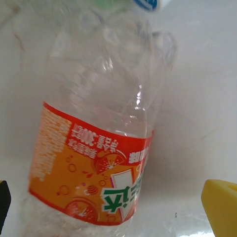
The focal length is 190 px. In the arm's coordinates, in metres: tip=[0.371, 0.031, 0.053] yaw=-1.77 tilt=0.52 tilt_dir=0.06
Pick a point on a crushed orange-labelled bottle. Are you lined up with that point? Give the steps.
Crushed orange-labelled bottle: pixel (92, 168)
Where the gripper would land: (105, 190)
Gap right in the picture ≈ -0.002 m
Gap up in the picture ≈ 0.014 m
Picture right, in the arm's axes = (cos(yaw), sin(yaw)) = (cos(-1.77), sin(-1.77)) = (-0.198, -0.980)
Picture up, in the arm's axes = (-sin(yaw), cos(yaw)) = (0.980, -0.198)
Move = gap right × picture right + gap up × picture up = -0.002 × (-0.198, -0.980) + 0.014 × (0.980, -0.198) = (0.014, -0.001) m
Target = tip + move = (0.371, 0.031) + (0.014, -0.001) = (0.385, 0.030) m
Length of the move = √(0.014² + (-0.001)²) = 0.014 m
Lined up (within 0.02 m)? 0.014 < 0.02, so yes
